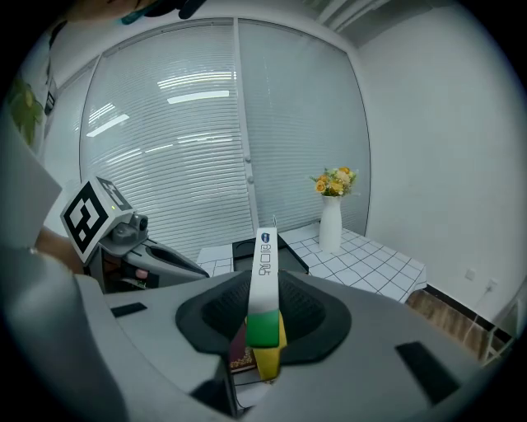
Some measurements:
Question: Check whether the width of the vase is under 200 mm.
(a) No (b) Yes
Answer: b

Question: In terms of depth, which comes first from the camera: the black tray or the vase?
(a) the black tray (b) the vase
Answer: a

